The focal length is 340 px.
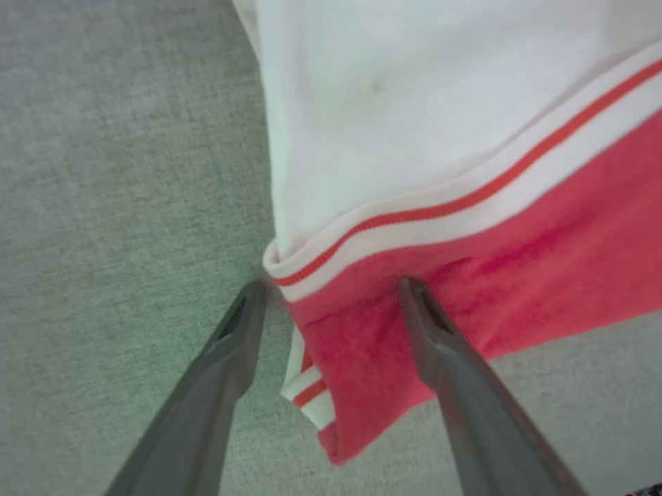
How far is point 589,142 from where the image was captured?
97 mm

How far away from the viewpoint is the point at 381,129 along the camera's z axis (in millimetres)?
93

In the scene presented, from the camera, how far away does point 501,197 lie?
0.101 meters

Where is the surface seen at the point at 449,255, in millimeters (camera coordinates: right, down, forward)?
(37, 2, 104)

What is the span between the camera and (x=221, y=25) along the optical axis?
0.288 ft

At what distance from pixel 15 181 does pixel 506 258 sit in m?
0.152

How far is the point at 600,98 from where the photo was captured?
0.092 metres

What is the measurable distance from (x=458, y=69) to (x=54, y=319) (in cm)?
14.3

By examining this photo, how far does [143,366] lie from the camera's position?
0.112 m

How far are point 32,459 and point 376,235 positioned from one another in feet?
0.480

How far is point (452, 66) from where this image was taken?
89 millimetres

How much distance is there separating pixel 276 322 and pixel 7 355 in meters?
0.089

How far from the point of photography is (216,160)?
98mm

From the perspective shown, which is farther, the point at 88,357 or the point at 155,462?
the point at 88,357

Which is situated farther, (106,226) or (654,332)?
(654,332)

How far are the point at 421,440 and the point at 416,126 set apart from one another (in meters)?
0.116

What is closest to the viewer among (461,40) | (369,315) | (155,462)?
(155,462)

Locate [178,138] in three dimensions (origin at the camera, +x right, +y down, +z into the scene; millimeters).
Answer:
(-44, -32, 96)

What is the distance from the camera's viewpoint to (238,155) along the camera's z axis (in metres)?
0.098

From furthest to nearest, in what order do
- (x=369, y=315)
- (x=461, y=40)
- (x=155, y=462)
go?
(x=369, y=315) → (x=461, y=40) → (x=155, y=462)

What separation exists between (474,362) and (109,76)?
117 mm

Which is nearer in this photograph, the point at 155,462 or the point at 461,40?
the point at 155,462

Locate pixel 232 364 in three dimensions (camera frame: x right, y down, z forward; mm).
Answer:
(-22, 26, 76)
